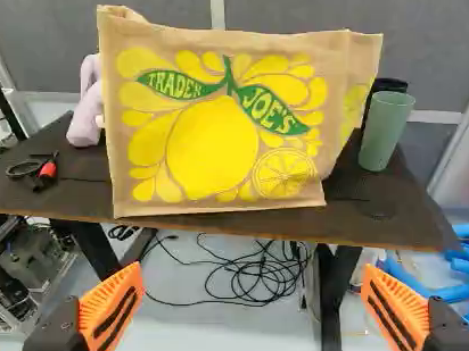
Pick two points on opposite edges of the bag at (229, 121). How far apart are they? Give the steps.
Actual span ~ 31.3 cm
Edges: (220, 212), (239, 31)
Apparent span = sqrt((239 - 220)**2 + (212 - 31)**2) = 182 px
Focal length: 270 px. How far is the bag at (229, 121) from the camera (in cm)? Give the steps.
Distance from the camera = focal length * actual span / apparent span = 270 * 31.3 / 182 = 46.4 cm
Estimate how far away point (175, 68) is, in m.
0.457
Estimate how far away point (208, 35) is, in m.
0.435
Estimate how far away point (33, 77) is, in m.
1.005
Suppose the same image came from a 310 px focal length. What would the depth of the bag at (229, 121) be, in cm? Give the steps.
Distance from the camera = focal length * actual span / apparent span = 310 * 31.3 / 182 = 53.3 cm
